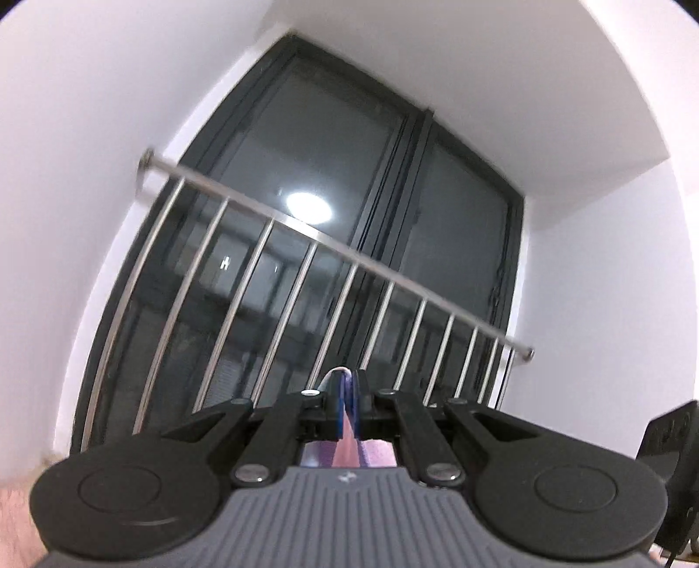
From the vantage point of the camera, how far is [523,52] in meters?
0.78

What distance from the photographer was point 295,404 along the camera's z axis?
0.09 m

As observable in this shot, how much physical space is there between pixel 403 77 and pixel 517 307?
1.16 meters

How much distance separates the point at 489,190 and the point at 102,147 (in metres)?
1.57

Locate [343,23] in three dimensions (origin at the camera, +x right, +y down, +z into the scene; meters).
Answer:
(-0.023, -1.089, 0.956)

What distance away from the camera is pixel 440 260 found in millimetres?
1244

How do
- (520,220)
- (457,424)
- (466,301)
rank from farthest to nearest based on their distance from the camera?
(520,220)
(466,301)
(457,424)

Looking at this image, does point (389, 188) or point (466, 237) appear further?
point (466, 237)

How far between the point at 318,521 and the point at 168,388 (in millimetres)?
828

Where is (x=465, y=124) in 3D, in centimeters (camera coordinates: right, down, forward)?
(53.4, -79.3, 127.4)

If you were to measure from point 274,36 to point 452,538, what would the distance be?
1460 mm

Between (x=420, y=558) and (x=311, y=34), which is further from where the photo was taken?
(x=311, y=34)

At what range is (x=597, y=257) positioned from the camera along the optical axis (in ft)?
3.46

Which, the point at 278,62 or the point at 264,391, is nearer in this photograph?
the point at 264,391

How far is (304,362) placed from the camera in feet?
3.01

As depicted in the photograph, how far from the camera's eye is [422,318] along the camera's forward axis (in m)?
1.06

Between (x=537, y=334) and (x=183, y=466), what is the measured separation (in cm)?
145.2

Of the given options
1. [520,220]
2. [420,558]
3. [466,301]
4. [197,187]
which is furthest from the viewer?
[520,220]

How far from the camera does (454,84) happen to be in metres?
1.08

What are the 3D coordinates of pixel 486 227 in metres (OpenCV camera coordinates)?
(0.643, -0.331, 1.405)

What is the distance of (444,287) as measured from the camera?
4.065 ft

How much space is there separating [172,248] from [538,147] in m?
1.49

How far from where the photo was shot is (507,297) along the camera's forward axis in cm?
138.1
